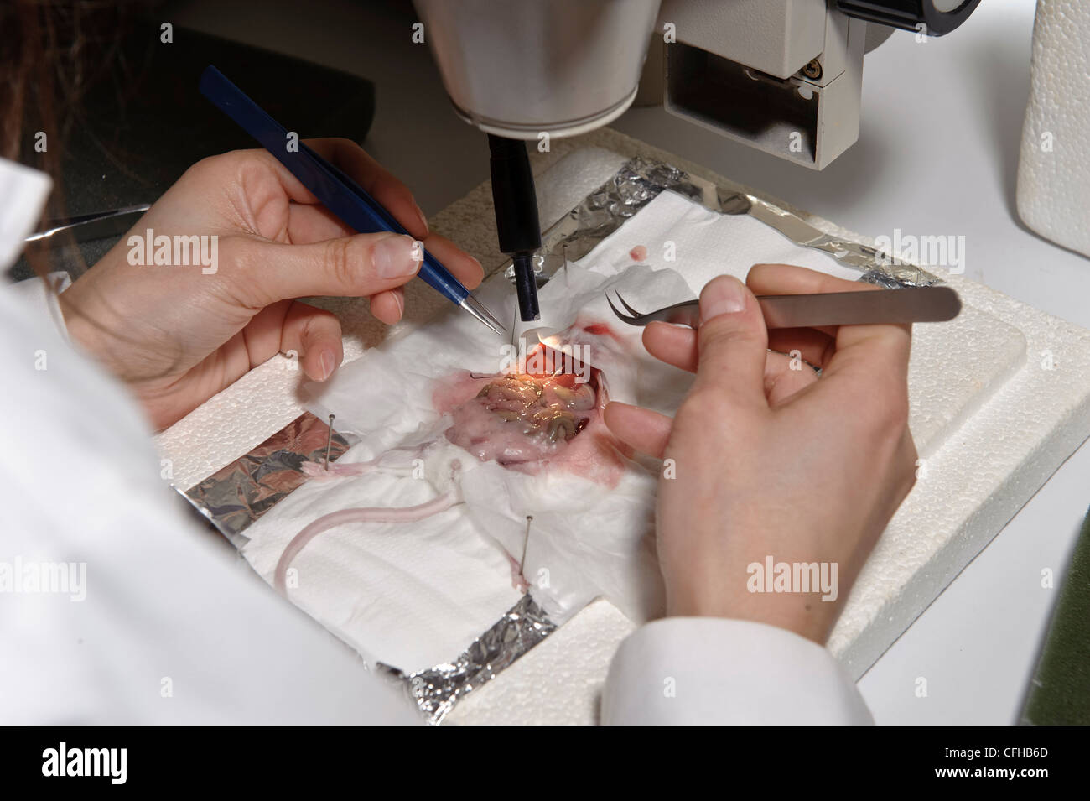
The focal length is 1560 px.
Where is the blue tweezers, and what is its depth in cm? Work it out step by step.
Location: (331, 185)
Opposite edges: (200, 76), (501, 331)
Span in the image = √((501 - 200)² + (331 - 76)²) = 394 px
Physical span ≈ 12.3 cm
Distance from the camera = focal length × physical span / span in the image = 1560 × 12.3 / 394 = 48.7 cm
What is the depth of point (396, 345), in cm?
50.0
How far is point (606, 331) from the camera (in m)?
0.491
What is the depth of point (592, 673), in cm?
41.8
